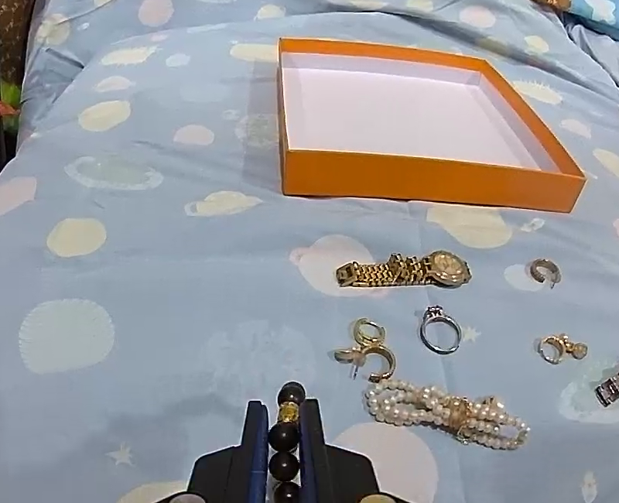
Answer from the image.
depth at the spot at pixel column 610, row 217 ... 12.2 inches
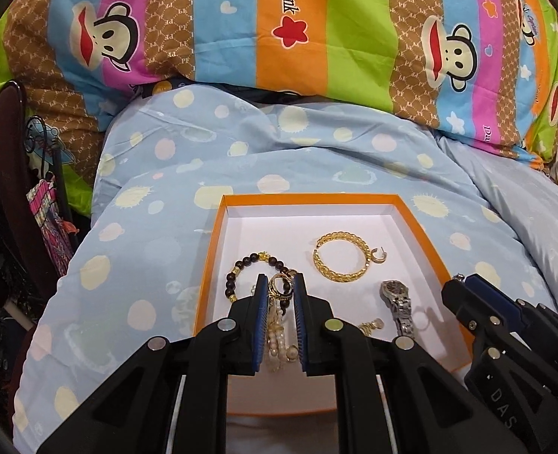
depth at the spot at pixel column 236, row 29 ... 12.1 inches
